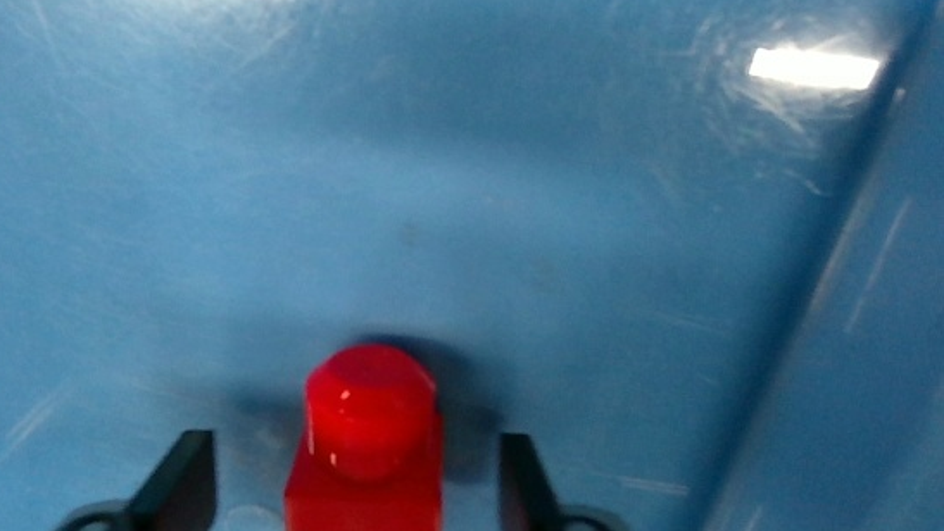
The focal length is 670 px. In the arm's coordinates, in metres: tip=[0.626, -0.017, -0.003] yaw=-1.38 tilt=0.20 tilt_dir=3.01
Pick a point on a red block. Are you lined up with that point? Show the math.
Red block: pixel (363, 493)
Spot straight below the gripper: (355, 487)
Error right in the image: about 0.006 m
Error up in the image: about 0.019 m
Image right, in the arm's axes = (cos(yaw), sin(yaw)) = (cos(-1.38), sin(-1.38)) = (0.190, -0.982)
Image up, in the arm's axes = (-sin(yaw), cos(yaw)) = (0.982, 0.190)
Move = error right * image right + error up * image up = 0.006 * (0.190, -0.982) + 0.019 * (0.982, 0.190) = (0.020, -0.002) m
New position = tip + move = (0.626, -0.017) + (0.020, -0.002) = (0.646, -0.019) m
Distance to move = sqrt(0.020^2 + (-0.002)^2) = 0.02010 m
Lined up (within 0.02 m)? 0.02010 >= 0.02, so no
